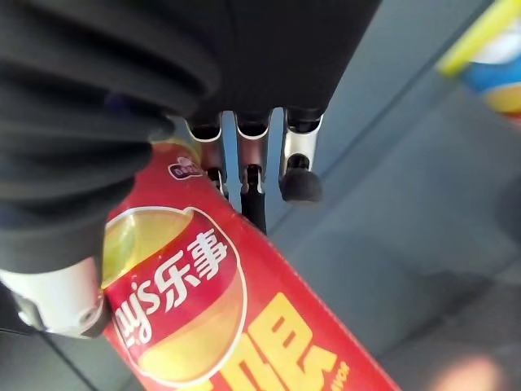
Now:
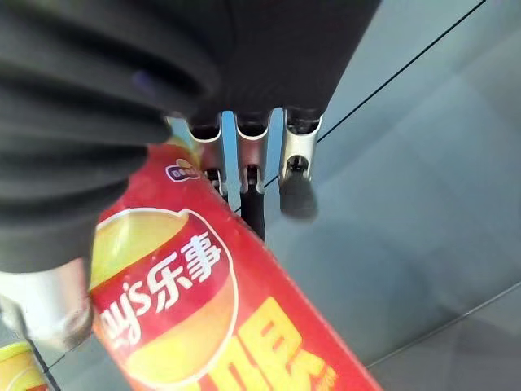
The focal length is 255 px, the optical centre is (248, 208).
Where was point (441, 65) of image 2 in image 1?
[420, 112]
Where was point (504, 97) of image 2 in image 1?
[480, 133]
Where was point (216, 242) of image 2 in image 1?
moved
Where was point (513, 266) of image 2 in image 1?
[507, 273]
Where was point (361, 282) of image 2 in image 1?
[382, 300]
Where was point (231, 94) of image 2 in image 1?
on the gripper
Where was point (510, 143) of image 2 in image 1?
[490, 172]
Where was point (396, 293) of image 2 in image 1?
[414, 306]
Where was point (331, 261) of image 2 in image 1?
[354, 286]
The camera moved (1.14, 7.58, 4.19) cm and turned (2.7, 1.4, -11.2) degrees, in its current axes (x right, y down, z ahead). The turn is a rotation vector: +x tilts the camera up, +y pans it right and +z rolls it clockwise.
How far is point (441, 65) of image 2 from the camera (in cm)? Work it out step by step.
Same point in image 1: (420, 112)
Lens distortion: small
Corrected for the turn = (420, 112) rotated by (-2.7, -1.4, 11.2) degrees = (423, 160)
Disparity in y = 160 - 65 = 95 px
Pixels from centre = 160 - 208 = -48 px
Depth = (focal length × move down - pixels from centre × move ahead) / disparity = (255 × 7.58 - (-48) × 4.19) / 95 = (1932.9 - (-201.12)) / 95 = 2134.02 / 95 = 22.5 cm
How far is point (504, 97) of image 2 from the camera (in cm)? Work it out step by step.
Same point in image 1: (480, 133)
Lens distortion: small
Corrected for the turn = (480, 133) rotated by (-2.7, -1.4, 11.2) degrees = (476, 192)
Disparity in y = 192 - 97 = 95 px
Pixels from centre = 192 - 208 = -16 px
Depth = (focal length × move down - pixels from centre × move ahead) / disparity = (255 × 7.58 - (-16) × 4.19) / 95 = (1932.9 - (-67.04)) / 95 = 1999.94 / 95 = 21.1 cm
